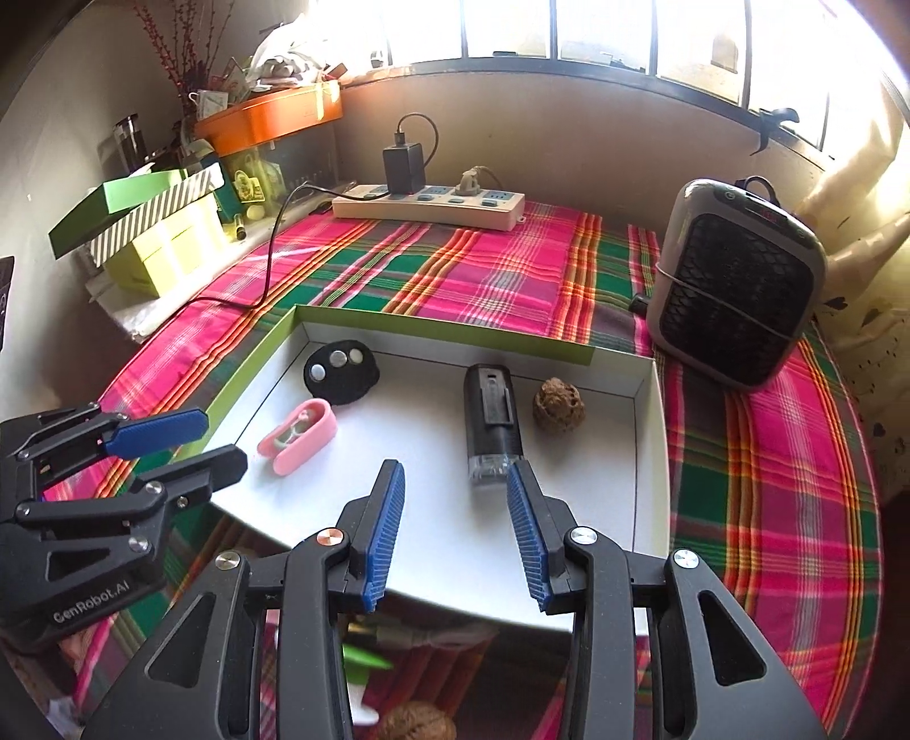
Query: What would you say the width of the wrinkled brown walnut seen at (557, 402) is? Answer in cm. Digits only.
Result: 2.6
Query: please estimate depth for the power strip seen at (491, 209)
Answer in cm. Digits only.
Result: 35.4
